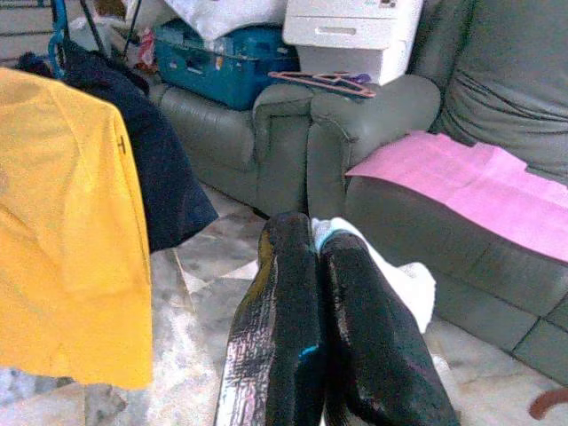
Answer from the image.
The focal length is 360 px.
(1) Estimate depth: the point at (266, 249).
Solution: 0.085m
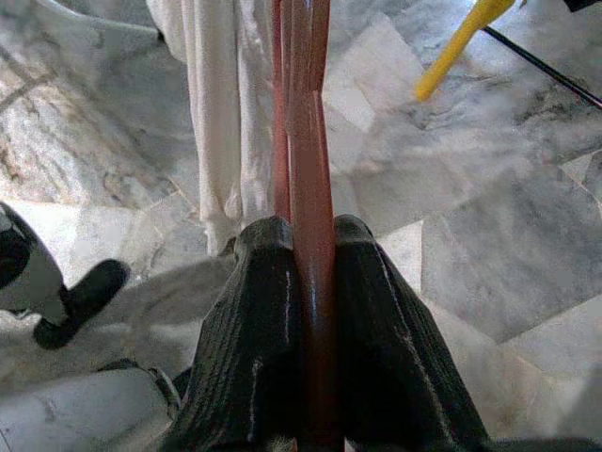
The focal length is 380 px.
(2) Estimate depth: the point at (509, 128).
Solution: 0.987m
